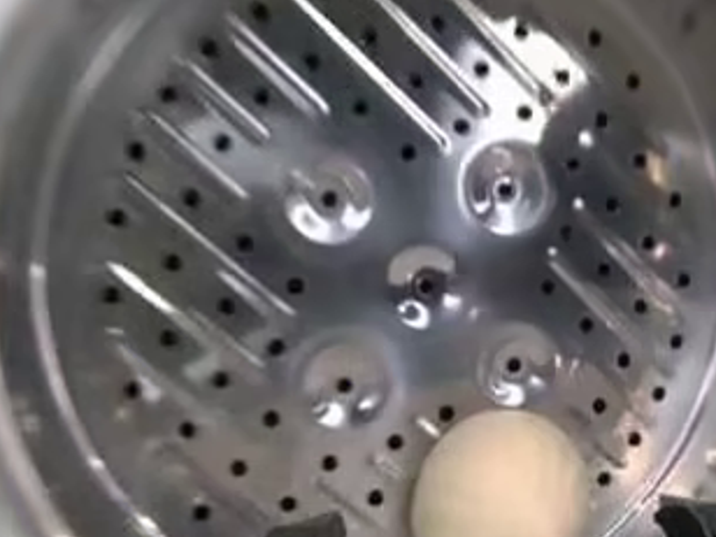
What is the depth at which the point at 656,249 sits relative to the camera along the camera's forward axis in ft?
1.049

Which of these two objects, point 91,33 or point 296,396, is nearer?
point 91,33

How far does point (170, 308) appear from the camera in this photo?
0.297 metres

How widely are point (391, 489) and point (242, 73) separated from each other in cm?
16.9

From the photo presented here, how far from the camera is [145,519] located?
0.290 meters

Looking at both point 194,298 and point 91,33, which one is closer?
point 91,33

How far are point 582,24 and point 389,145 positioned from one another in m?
0.093

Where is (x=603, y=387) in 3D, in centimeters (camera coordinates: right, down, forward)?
(10.4, 5.0, 31.2)

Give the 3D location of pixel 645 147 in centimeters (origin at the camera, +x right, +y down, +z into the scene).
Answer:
(12.2, -5.1, 31.7)

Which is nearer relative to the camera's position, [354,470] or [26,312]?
[26,312]

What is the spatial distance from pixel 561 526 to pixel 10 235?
8.19 inches

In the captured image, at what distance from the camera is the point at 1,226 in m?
0.234

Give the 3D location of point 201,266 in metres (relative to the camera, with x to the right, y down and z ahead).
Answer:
(-0.057, 0.000, 0.299)

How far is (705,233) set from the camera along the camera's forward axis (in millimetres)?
320

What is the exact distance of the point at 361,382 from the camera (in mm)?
303

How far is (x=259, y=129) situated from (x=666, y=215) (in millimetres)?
172

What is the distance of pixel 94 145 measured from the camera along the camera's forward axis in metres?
0.290

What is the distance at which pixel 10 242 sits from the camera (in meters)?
0.248

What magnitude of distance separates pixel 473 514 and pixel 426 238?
0.356 ft

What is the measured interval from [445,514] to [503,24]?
19.3cm

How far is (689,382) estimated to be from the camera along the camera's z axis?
1.048ft
